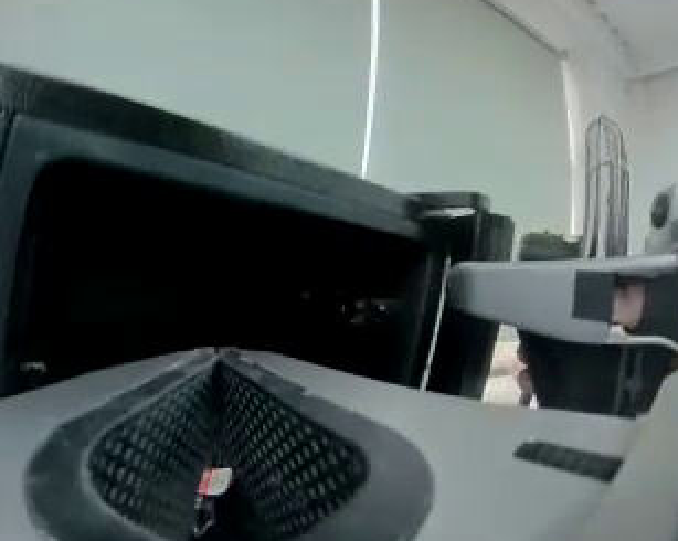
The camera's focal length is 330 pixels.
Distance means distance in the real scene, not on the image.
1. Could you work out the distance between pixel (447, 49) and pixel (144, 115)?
1.836 m
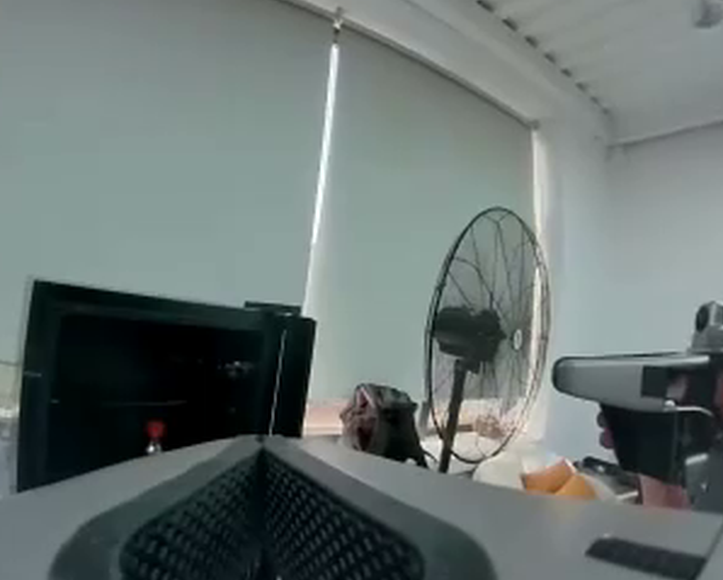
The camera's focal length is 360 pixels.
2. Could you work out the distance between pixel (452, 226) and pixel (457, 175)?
0.306 m
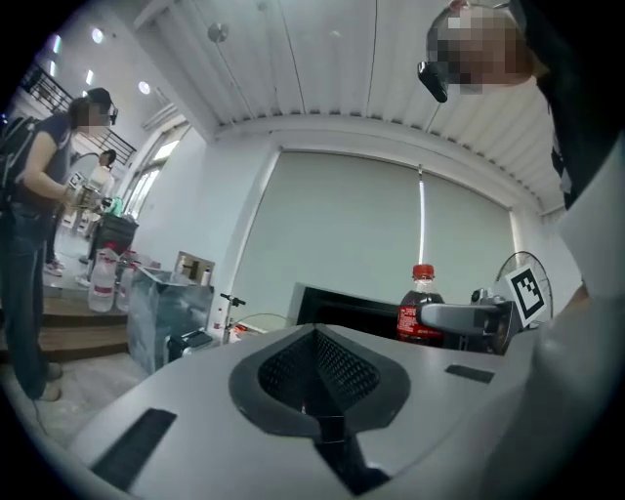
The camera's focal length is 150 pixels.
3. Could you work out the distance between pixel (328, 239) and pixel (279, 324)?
0.905 m
